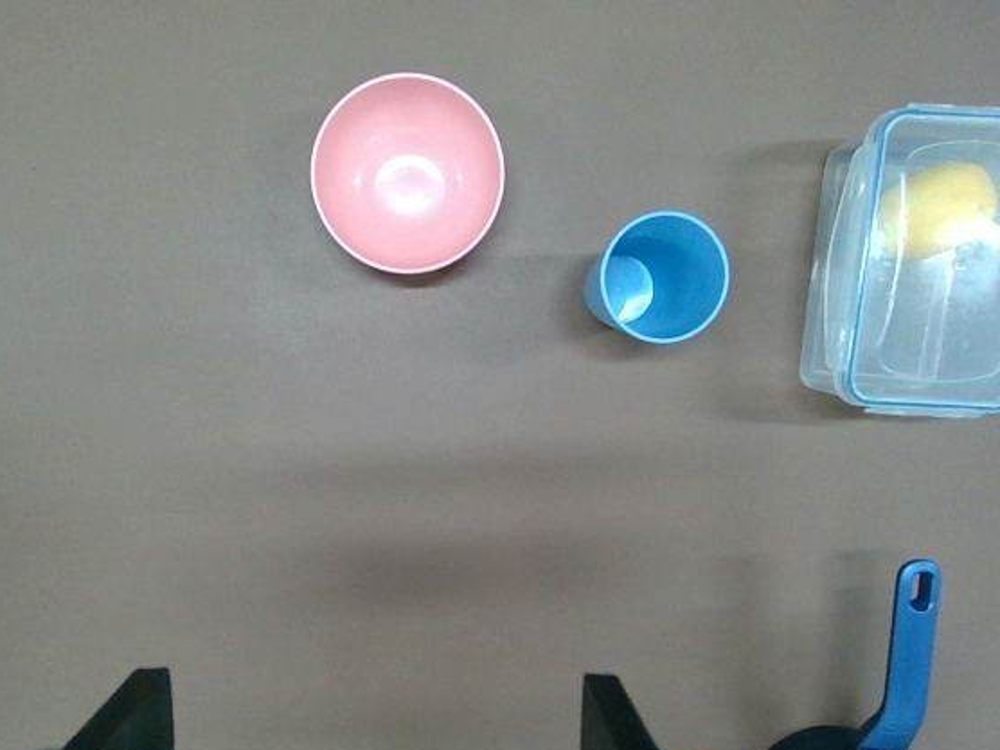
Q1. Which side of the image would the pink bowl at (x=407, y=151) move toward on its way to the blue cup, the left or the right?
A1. right

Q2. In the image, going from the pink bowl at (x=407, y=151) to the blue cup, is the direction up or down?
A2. down

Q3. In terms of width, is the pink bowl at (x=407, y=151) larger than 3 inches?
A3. Yes.

